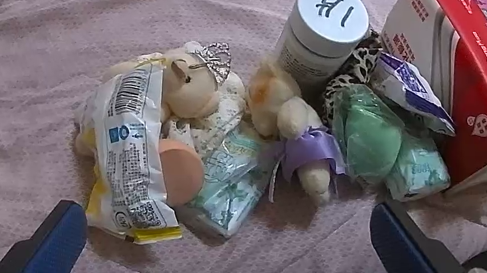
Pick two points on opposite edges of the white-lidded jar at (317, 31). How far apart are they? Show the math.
Physical span ≈ 4.6 cm
Endpoints: (291, 9), (347, 58)
Span in the image = √((347 − 291)² + (58 − 9)²) = 74 px
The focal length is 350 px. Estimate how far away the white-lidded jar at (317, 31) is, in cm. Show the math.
Distance = focal length × physical span ÷ span in the image = 350 × 4.6 ÷ 74 = 21.8 cm
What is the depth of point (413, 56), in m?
0.279
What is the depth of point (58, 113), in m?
0.246
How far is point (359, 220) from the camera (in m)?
0.233
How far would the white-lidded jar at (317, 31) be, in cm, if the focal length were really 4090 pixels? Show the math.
Distance = focal length × physical span ÷ span in the image = 4090 × 4.6 ÷ 74 = 254.2 cm
